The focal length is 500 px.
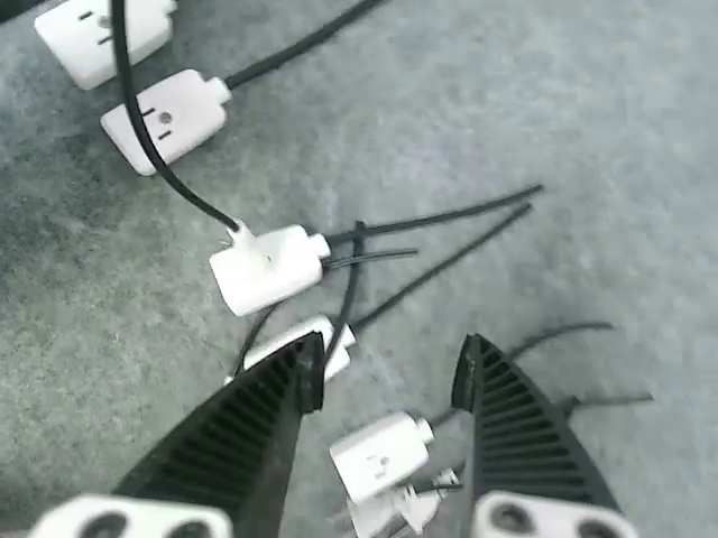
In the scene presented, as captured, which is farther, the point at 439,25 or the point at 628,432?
the point at 628,432

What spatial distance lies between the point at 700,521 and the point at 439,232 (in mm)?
280

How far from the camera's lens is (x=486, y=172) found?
0.984ft

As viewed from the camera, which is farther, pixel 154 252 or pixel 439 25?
pixel 439 25

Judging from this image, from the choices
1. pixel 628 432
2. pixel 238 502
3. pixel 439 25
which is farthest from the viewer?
pixel 628 432

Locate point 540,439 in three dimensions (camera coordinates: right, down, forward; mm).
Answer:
(31, 31, 94)

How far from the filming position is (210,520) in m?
0.071

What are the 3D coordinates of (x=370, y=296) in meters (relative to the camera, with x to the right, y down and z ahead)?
(0.000, 0.015, 0.288)

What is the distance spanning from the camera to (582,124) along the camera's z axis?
12.31 inches

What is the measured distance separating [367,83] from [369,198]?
0.208 ft

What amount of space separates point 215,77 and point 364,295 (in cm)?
13.7

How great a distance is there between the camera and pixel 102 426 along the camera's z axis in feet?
0.850

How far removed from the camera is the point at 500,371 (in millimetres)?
116

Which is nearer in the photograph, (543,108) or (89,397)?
(89,397)

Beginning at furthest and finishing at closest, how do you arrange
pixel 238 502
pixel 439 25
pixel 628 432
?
pixel 628 432
pixel 439 25
pixel 238 502

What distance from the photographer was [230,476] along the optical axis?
84 millimetres

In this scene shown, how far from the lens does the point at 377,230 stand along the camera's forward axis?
287 millimetres

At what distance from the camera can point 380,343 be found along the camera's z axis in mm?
291

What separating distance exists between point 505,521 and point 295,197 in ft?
0.732

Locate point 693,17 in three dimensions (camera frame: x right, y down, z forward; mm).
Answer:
(210, -164, 326)

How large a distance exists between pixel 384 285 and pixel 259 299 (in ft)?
0.247

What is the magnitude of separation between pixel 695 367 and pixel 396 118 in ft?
0.855

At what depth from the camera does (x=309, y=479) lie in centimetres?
28.5
